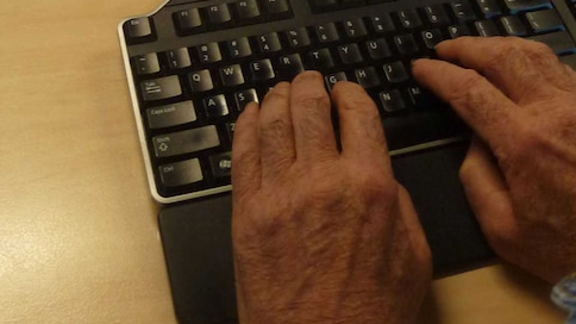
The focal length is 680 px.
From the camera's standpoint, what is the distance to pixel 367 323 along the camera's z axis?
0.41 meters

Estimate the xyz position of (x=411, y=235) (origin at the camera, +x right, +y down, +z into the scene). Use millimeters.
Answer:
(80, 47, 439)

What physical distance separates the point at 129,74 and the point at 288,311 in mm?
203

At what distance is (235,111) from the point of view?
18.9 inches

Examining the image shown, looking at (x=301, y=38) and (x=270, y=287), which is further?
(x=301, y=38)

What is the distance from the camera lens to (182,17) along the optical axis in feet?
1.67

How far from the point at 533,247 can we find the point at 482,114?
96 mm

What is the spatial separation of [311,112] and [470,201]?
13 cm

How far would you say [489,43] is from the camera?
0.49 meters

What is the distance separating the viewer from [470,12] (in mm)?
524

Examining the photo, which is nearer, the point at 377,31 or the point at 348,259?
the point at 348,259

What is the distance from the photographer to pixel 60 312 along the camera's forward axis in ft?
1.45

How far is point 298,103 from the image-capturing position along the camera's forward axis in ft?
1.52

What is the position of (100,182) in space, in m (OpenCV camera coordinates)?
(-0.13, 0.01, 0.48)

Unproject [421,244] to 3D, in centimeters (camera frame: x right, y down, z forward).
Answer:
(9, 5, 44)

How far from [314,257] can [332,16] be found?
0.20 metres

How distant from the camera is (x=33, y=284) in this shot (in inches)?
17.7

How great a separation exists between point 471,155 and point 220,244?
0.18 m

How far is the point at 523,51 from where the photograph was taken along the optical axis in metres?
0.49

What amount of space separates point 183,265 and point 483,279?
199 millimetres
